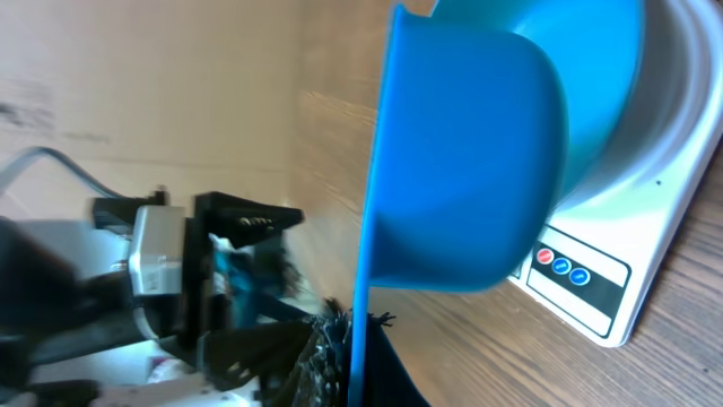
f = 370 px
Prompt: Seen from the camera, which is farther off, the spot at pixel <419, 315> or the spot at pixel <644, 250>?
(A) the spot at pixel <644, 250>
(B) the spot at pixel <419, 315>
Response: B

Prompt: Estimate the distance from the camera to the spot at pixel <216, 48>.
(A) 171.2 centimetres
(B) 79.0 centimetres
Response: B

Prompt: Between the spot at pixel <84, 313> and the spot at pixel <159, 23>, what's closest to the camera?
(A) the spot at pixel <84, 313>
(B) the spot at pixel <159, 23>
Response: A

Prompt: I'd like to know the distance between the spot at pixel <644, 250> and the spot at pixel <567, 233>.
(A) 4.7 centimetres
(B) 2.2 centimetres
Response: A

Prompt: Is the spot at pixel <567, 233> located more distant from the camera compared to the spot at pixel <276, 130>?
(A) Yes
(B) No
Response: B

